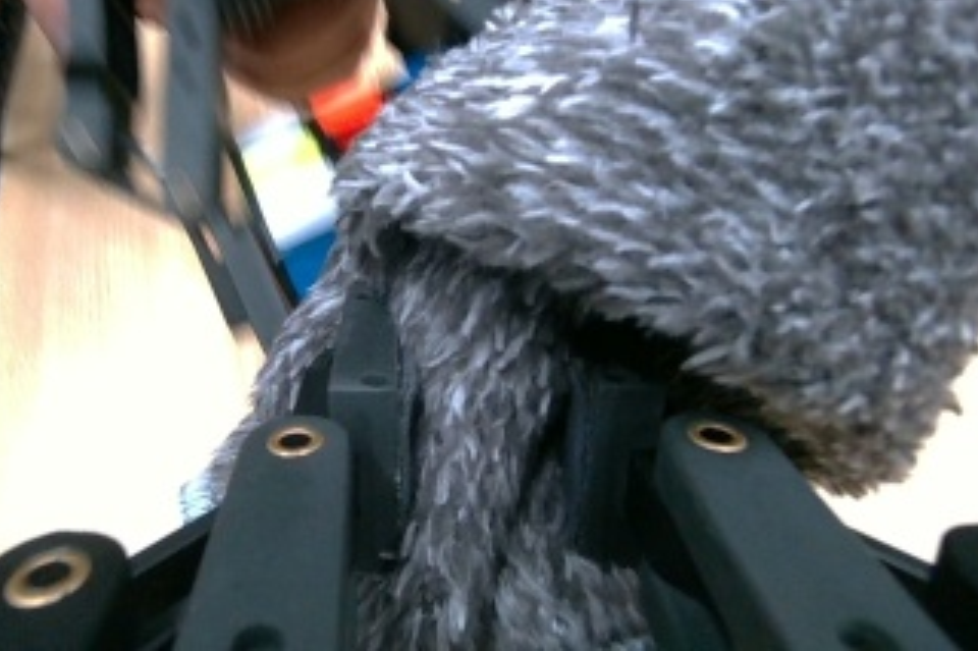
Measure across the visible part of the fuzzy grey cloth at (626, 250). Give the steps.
True size ≈ 7.1 cm
Endpoints: (373, 127), (944, 405)
Size in pixels = √((944 − 373)² + (405 − 127)²) = 635 px
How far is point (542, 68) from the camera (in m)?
0.07
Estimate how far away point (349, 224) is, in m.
0.09
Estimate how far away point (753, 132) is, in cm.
6.5
